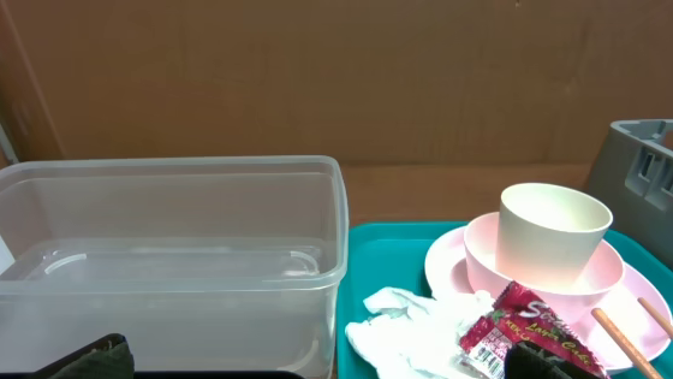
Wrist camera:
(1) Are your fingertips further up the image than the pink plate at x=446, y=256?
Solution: No.
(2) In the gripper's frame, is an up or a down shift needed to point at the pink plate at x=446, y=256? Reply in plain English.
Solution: In the end effector's frame, the vertical direction toward the pink plate at x=446, y=256 is down.
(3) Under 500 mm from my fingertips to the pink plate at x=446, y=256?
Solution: Yes.
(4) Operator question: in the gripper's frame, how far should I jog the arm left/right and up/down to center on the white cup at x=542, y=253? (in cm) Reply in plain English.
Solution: To line the gripper up with the white cup at x=542, y=253 in its own frame, it should move 16.1 cm right and 7.5 cm down.
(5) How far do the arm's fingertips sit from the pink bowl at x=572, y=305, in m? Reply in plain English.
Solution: The pink bowl at x=572, y=305 is located 0.256 m from the end effector's fingertips.
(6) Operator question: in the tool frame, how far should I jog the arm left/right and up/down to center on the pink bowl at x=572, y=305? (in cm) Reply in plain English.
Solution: Aligning the claw with the pink bowl at x=572, y=305 in the end effector's frame takes 17.9 cm right and 10.5 cm down.
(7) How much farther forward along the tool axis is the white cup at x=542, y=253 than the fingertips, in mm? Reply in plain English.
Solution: The white cup at x=542, y=253 lies ahead of the gripper tips, along the gripper axis, by 172 mm.
